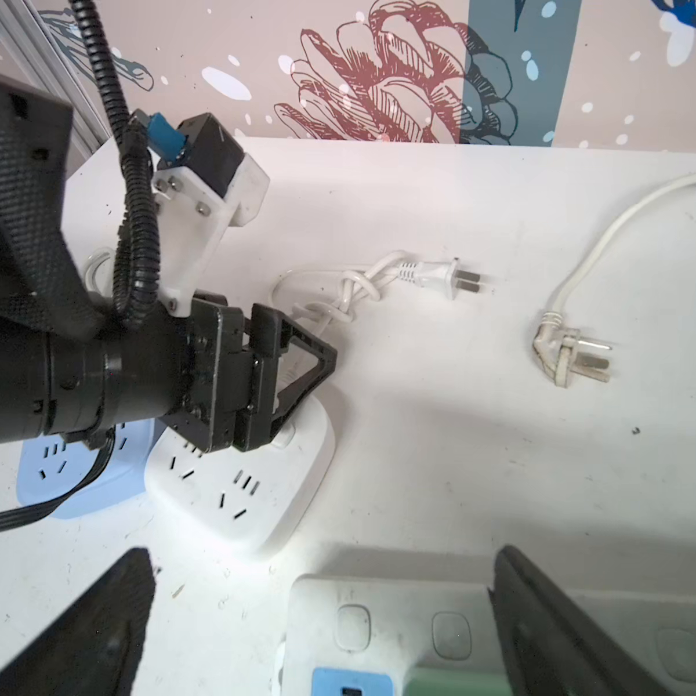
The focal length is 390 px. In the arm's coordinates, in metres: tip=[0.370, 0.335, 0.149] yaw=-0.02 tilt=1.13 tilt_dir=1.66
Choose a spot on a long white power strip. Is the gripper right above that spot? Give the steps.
Long white power strip: at (400, 627)
Going straight down, the gripper lands at: (372, 606)
Offset right in the picture ~ 0.011 m
Offset up in the picture ~ -0.007 m
Picture right, in the arm's axes = (cos(yaw), sin(yaw)) = (cos(-0.02), sin(-0.02)) = (1.000, -0.020)
Picture up, in the arm's axes = (-sin(yaw), cos(yaw)) = (0.020, 1.000)
Move = offset right * picture right + offset up * picture up = 0.011 * (1.000, -0.020) + (-0.007) * (0.020, 1.000) = (0.011, -0.007) m
New position = tip + move = (0.370, 0.335) + (0.011, -0.007) = (0.381, 0.328) m
Length of the move = sqrt(0.011**2 + (-0.007)**2) = 0.013 m
Lined up (within 0.02 m)? 0.013 < 0.02, so yes
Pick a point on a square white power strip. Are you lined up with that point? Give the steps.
Square white power strip: at (243, 482)
Going straight down, the gripper lands at: (372, 606)
Offset right in the picture ~ -0.067 m
Offset up in the picture ~ 0.058 m
Picture right, in the arm's axes = (cos(yaw), sin(yaw)) = (cos(-0.02), sin(-0.02)) = (1.000, -0.020)
Picture up, in the arm's axes = (-sin(yaw), cos(yaw)) = (0.020, 1.000)
Move = offset right * picture right + offset up * picture up = -0.067 * (1.000, -0.020) + 0.058 * (0.020, 1.000) = (-0.066, 0.059) m
New position = tip + move = (0.370, 0.335) + (-0.066, 0.059) = (0.304, 0.394) m
Length of the move = sqrt((-0.066)**2 + 0.059**2) = 0.089 m
Lined up (within 0.02 m)? 0.089 >= 0.02, so no
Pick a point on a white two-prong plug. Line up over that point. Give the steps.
White two-prong plug: at (439, 277)
Going straight down, the gripper lands at: (372, 606)
Offset right in the picture ~ 0.066 m
Offset up in the picture ~ 0.199 m
Picture right, in the arm's axes = (cos(yaw), sin(yaw)) = (cos(-0.02), sin(-0.02)) = (1.000, -0.020)
Picture up, in the arm's axes = (-sin(yaw), cos(yaw)) = (0.020, 1.000)
Move = offset right * picture right + offset up * picture up = 0.066 * (1.000, -0.020) + 0.199 * (0.020, 1.000) = (0.070, 0.198) m
New position = tip + move = (0.370, 0.335) + (0.070, 0.198) = (0.440, 0.533) m
Length of the move = sqrt(0.070**2 + 0.198**2) = 0.210 m
Lined up before moving (within 0.02 m)? 0.210 >= 0.02, so no
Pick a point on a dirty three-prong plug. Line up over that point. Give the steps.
Dirty three-prong plug: at (575, 358)
Going straight down, the gripper lands at: (372, 606)
Offset right in the picture ~ 0.127 m
Offset up in the picture ~ 0.113 m
Picture right, in the arm's axes = (cos(yaw), sin(yaw)) = (cos(-0.02), sin(-0.02)) = (1.000, -0.020)
Picture up, in the arm's axes = (-sin(yaw), cos(yaw)) = (0.020, 1.000)
Move = offset right * picture right + offset up * picture up = 0.127 * (1.000, -0.020) + 0.113 * (0.020, 1.000) = (0.129, 0.110) m
New position = tip + move = (0.370, 0.335) + (0.129, 0.110) = (0.499, 0.445) m
Length of the move = sqrt(0.129**2 + 0.110**2) = 0.170 m
Lined up before moving (within 0.02 m)? 0.170 >= 0.02, so no
